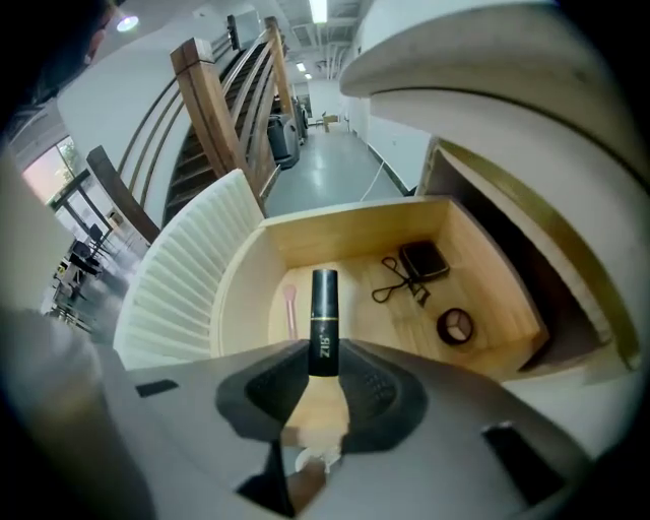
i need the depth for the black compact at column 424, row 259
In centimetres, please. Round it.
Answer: roughly 22 centimetres
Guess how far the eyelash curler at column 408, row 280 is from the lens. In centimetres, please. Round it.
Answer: roughly 21 centimetres
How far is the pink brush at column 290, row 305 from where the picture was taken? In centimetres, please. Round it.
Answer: roughly 23 centimetres
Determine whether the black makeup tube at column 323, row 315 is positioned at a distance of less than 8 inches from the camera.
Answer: yes
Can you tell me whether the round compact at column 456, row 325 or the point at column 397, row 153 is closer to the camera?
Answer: the round compact at column 456, row 325
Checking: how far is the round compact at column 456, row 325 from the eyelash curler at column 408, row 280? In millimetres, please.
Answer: roughly 94 millimetres
